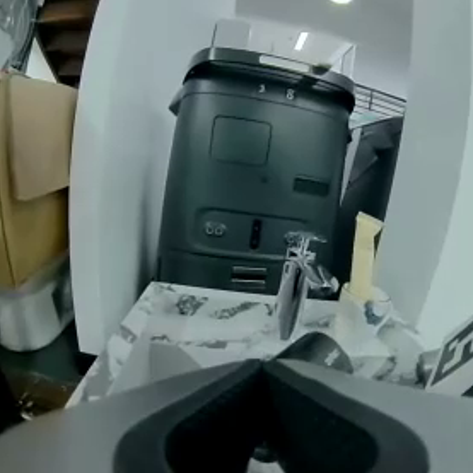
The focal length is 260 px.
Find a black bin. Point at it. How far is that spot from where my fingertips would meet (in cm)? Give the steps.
Where the fingertips would meet: pixel (278, 356), depth ≈ 11.0 cm
Black bin: pixel (253, 181), depth ≈ 69.2 cm
Ahead = object depth − fingertip depth = 69.2 − 11.0 = 58.2 cm
Right of the fingertips ≈ -2.7 cm
Down from the fingertips ≈ -20.9 cm
Total distance = √(ahead² + right² + down²) = √(58.2² + (-2.7)² + (-20.9)²) = 61.9 cm
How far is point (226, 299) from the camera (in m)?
0.408
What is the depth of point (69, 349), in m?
0.802
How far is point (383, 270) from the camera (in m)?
0.639
